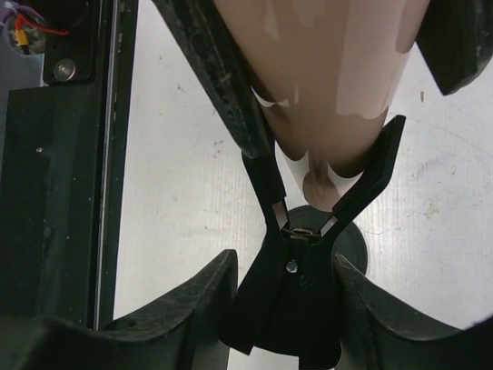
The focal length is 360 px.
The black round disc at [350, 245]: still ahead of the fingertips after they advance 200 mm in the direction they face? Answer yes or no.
No

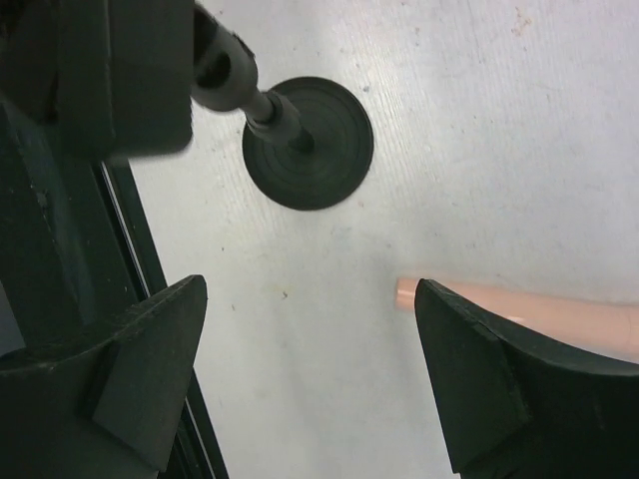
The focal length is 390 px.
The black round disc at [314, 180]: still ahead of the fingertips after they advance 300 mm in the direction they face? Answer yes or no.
No

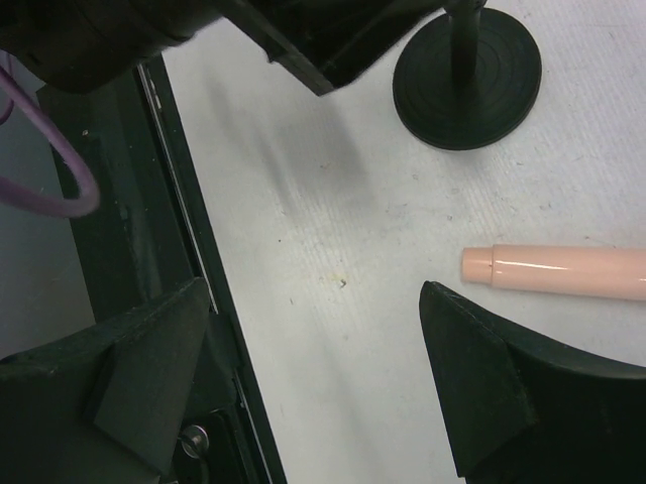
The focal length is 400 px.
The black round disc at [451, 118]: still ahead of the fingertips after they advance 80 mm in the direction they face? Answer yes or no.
Yes

